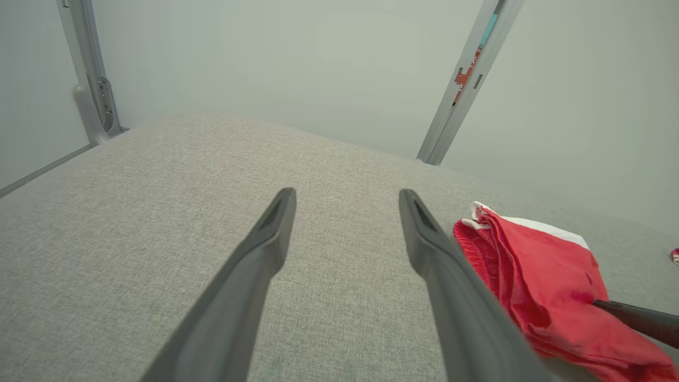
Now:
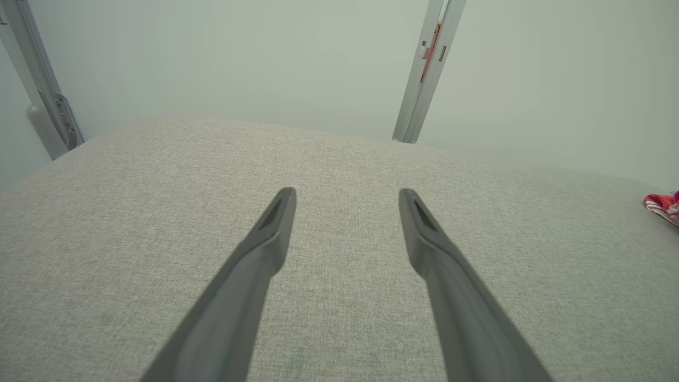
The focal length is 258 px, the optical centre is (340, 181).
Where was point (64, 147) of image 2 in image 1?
[101, 128]
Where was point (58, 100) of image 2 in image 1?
[101, 82]
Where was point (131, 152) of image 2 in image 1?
[178, 144]
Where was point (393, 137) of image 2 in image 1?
[417, 157]
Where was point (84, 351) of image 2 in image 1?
[133, 336]
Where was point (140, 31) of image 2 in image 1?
[189, 27]
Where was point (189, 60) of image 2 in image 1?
[231, 60]
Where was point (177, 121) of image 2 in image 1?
[220, 119]
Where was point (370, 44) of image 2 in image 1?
[408, 64]
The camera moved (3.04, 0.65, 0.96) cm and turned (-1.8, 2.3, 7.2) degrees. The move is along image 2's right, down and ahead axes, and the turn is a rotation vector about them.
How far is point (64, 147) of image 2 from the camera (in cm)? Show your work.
Match in image 1: (101, 128)
Lens distortion: too large to triangulate
Depth ≈ 70.2 cm
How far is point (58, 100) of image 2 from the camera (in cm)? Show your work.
Match in image 1: (101, 82)
Lens distortion: too large to triangulate
Depth ≈ 72.3 cm
